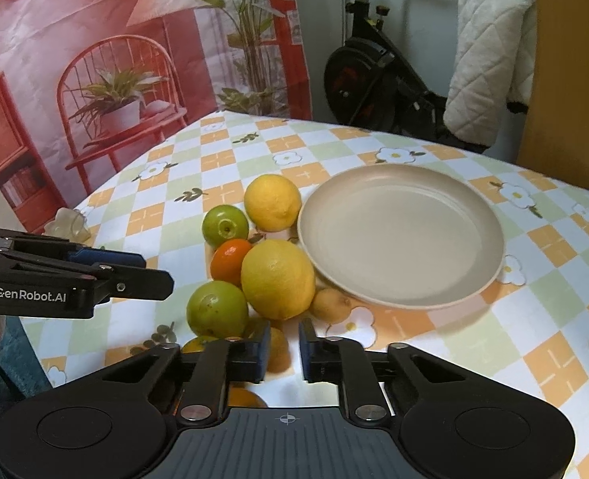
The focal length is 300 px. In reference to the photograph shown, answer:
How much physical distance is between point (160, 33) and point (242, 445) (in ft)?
3.44

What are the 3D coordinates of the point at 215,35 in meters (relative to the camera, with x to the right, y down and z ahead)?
(-0.257, -0.691, 0.807)

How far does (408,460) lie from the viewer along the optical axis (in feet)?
0.13

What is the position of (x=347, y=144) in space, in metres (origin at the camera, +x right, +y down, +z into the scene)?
(0.081, -0.144, 0.433)

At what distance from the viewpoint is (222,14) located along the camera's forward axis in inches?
30.17

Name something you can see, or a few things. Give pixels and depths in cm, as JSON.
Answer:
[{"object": "small orange fruit", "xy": [230, 260], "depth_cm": 24.0}, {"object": "small yellowish fruit", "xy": [330, 304], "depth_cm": 20.6}, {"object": "empty beige plate", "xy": [401, 232], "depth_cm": 27.4}]

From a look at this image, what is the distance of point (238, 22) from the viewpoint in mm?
813

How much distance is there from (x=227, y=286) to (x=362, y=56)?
119.9 cm

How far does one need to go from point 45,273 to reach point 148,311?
16.7 cm

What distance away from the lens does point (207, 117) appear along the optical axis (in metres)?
0.64

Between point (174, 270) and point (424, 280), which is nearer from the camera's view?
point (424, 280)

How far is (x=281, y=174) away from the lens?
0.39 meters

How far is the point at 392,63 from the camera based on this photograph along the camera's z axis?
968 millimetres

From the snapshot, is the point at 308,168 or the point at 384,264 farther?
the point at 308,168

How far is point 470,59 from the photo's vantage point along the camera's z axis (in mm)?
536

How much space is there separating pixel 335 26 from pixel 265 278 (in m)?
1.59

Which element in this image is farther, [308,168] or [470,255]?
[308,168]

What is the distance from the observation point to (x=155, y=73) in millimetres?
782
